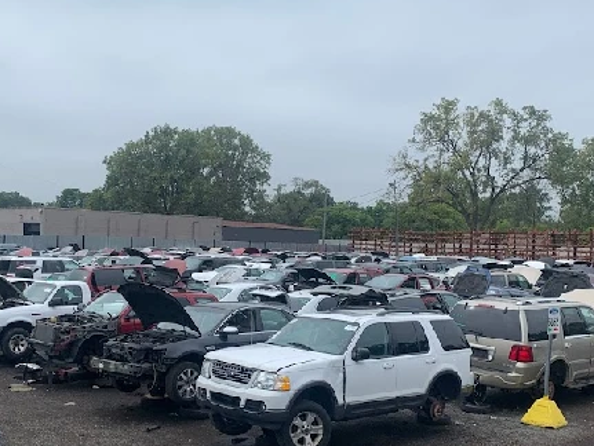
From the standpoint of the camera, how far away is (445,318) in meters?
11.4

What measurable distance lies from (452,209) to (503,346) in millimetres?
68000

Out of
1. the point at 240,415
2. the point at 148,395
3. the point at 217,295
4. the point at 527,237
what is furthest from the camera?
the point at 527,237

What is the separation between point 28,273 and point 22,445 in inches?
603

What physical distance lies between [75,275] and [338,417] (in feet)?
40.9

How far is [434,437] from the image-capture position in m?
10.7

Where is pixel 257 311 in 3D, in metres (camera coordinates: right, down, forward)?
(-0.65, 1.43, 12.45)

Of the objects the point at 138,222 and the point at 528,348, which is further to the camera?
the point at 138,222

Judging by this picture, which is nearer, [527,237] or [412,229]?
[527,237]

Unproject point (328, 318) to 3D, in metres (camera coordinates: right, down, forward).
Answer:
(0.42, 1.30, 10.50)

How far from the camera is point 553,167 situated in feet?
232

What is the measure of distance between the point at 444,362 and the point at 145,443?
428cm

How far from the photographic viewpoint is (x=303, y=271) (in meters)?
21.9

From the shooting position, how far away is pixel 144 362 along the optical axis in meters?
11.2

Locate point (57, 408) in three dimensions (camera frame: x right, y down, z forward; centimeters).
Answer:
(-365, 283, 1159)

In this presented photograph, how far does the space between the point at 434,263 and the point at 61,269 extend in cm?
1602

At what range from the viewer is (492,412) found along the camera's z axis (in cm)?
1256

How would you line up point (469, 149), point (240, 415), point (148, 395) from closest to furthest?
point (240, 415) → point (148, 395) → point (469, 149)

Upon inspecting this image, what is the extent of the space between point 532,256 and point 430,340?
4289 centimetres

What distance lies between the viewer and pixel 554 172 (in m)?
70.7

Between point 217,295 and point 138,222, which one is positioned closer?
point 217,295

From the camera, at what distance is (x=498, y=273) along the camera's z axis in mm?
25119

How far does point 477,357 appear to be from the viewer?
12906 mm
